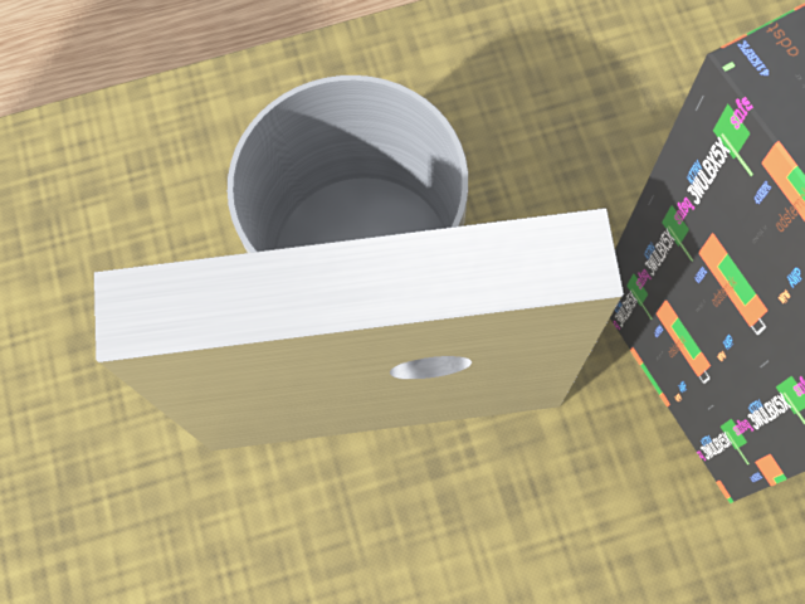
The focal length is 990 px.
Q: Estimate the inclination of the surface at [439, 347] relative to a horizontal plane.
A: 90 degrees
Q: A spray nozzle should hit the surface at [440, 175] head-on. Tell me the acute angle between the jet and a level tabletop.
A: 3 degrees
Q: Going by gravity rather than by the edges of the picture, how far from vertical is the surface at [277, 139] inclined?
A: 1 degree
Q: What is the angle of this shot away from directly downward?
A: 18 degrees
